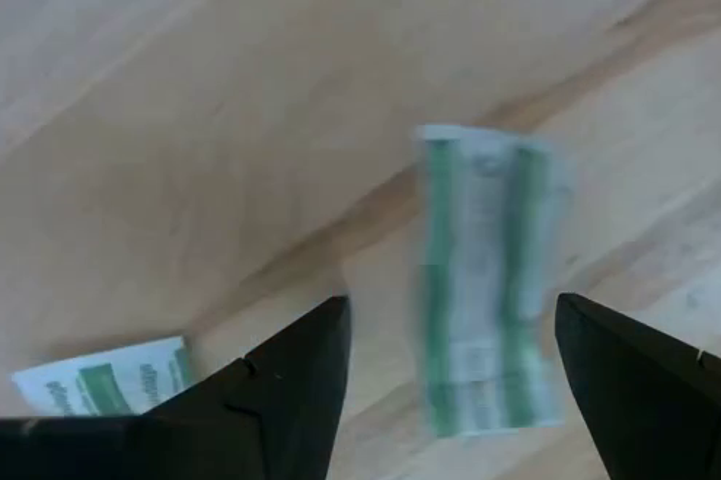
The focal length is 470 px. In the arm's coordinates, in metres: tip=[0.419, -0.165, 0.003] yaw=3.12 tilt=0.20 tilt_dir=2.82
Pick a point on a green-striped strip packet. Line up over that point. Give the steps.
Green-striped strip packet: at (487, 277)
Going straight down, the gripper lands at: (446, 304)
Error right in the image ≈ 0.010 m
Error up in the image ≈ 0.006 m
Image right, in the arm's axes = (cos(yaw), sin(yaw)) = (cos(3.12), sin(3.12)) = (-1.000, 0.022)
Image up, in the arm's axes = (-sin(yaw), cos(yaw)) = (-0.022, -1.000)
Move = error right × image right + error up × image up = 0.010 × (-1.000, 0.022) + 0.006 × (-0.022, -1.000) = (-0.010, -0.006) m
Target = tip + move = (0.419, -0.165) + (-0.010, -0.006) = (0.409, -0.171) m
Distance to move = √((-0.010)² + (-0.006)²) = 0.012 m
Lined up before moving (within 0.02 m)? 0.012 < 0.02, so yes
